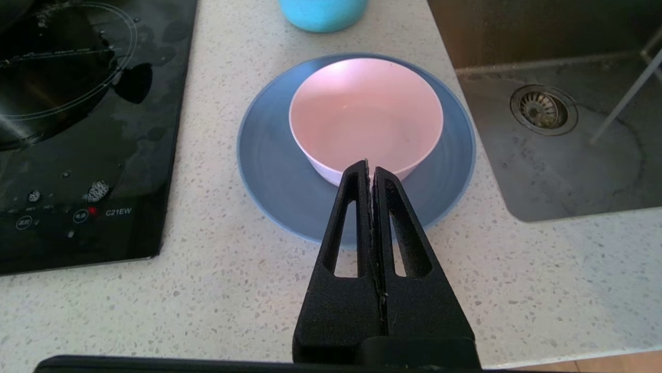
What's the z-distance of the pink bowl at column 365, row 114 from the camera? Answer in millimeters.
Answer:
I'd estimate 306 mm.
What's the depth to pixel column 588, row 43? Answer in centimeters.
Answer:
Roughly 59.6 cm from the viewpoint.
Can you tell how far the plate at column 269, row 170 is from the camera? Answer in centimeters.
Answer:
Depth: 27.0 cm.
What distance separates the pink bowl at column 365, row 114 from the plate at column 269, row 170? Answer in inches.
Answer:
4.0 in
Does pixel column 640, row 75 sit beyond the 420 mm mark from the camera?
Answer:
Yep
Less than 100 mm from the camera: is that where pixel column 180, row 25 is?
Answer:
Nope
